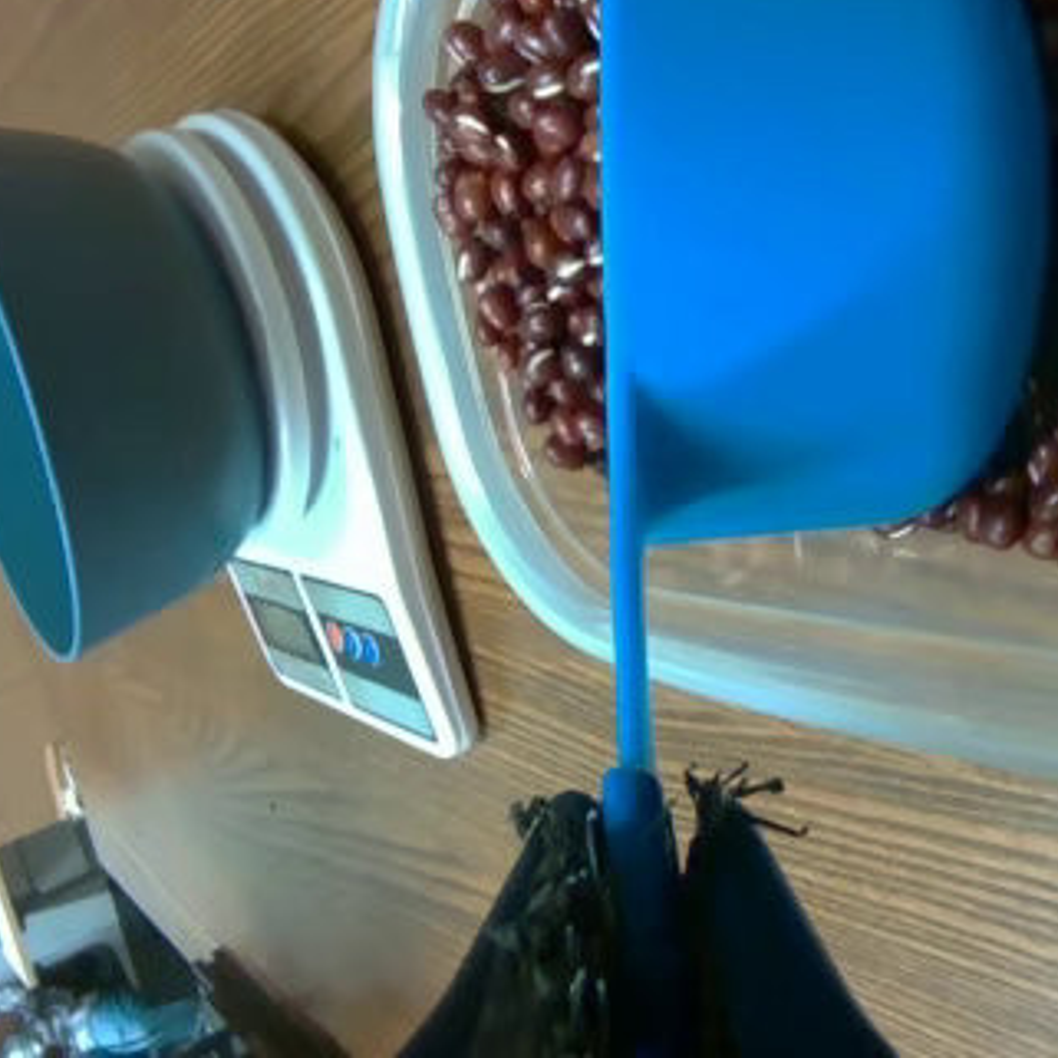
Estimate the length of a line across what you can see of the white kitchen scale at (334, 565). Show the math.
Physical span ≈ 21.7 cm
Edges: (221, 112), (373, 726)
Apparent span = √((373 − 221)² + (726 − 112)²) = 633 px
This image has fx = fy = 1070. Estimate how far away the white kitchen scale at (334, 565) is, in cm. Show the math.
Depth = focal length × physical span ÷ apparent span = 1070 × 21.7 ÷ 633 = 36.7 cm
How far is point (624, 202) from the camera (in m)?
0.103
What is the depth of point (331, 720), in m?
0.465
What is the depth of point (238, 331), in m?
0.308
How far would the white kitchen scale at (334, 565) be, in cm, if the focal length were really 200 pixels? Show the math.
Depth = focal length × physical span ÷ apparent span = 200 × 21.7 ÷ 633 = 6.9 cm
